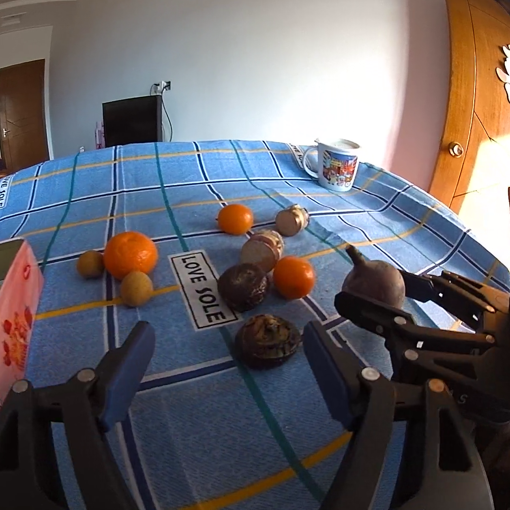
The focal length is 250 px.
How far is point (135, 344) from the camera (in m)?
0.092
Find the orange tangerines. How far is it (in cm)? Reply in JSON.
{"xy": [130, 255], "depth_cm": 18.8}
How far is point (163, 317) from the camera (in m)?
0.174
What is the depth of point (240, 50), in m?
1.019
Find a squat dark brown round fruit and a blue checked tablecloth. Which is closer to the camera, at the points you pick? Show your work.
Squat dark brown round fruit: at (268, 340), depth: about 14.1 cm
Blue checked tablecloth: at (195, 429), depth: about 11.0 cm
Compare the depths: 11.0 < 14.1
Answer: blue checked tablecloth
